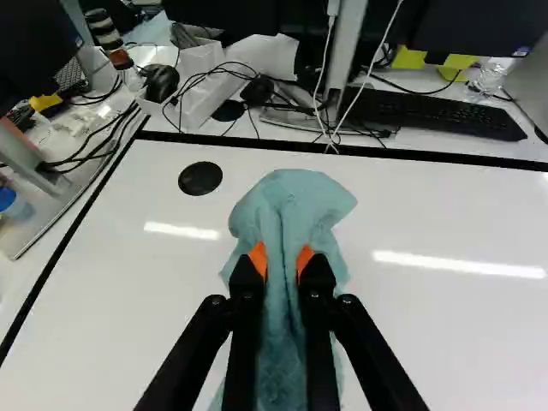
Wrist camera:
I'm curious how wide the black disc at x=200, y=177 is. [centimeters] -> It measures about 8.9 centimeters.
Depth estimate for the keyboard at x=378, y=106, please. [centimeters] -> Around 49.5 centimeters.
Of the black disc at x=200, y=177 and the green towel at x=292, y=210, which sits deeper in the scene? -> That's the black disc.
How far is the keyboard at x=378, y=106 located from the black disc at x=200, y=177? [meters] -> Roughly 0.449 meters in a straight line.
